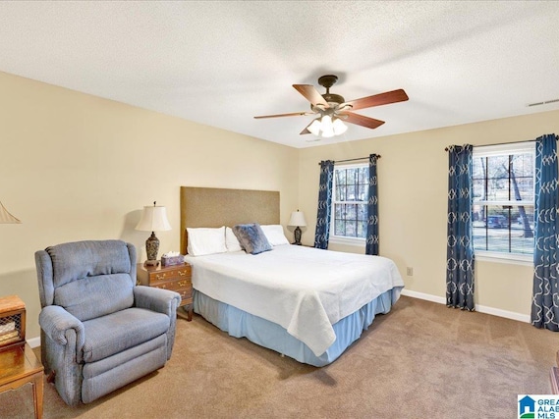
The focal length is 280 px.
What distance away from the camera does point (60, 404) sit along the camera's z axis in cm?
188

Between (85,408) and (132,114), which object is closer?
(85,408)

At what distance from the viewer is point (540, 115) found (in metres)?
3.52

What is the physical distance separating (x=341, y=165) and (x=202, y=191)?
256 cm

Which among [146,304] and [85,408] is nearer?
[85,408]

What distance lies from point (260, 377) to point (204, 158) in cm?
295

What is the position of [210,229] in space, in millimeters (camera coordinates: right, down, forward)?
(-985, 280, 3968)

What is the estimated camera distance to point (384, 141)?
4687 mm

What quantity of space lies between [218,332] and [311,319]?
1.28 metres

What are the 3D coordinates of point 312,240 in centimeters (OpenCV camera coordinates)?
(64, 62, 559)

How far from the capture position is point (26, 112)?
2.53m

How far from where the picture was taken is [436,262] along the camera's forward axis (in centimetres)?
421

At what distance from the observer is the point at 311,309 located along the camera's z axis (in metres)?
2.30

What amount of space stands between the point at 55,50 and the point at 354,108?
2422 mm

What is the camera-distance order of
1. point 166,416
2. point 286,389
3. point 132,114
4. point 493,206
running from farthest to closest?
point 493,206 > point 132,114 > point 286,389 > point 166,416

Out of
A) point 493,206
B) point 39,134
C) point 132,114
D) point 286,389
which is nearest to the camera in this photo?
point 286,389

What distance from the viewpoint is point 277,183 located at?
5.37m

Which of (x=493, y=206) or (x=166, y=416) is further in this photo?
(x=493, y=206)

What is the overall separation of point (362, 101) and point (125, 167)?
105 inches

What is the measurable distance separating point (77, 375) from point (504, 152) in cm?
500

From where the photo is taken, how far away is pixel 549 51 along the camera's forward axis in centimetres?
218

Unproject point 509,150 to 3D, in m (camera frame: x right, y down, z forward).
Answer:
(2.91, -0.75, 3.74)

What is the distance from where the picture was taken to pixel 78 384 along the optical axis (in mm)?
1801
